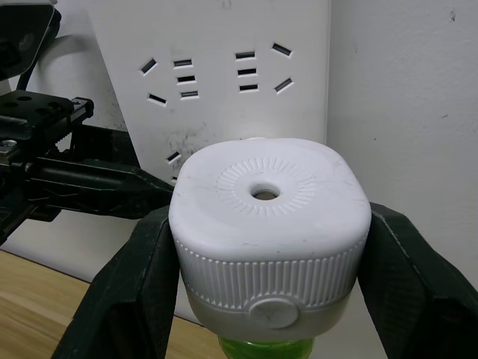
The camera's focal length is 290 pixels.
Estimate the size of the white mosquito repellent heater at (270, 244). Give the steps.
Actual span ≈ 6.4 cm
Opposite edges: (270, 139), (270, 340)
Apparent span = 340 - 139 = 201 px
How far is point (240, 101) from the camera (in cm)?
11.3
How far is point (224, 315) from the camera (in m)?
0.078
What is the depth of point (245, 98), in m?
0.112
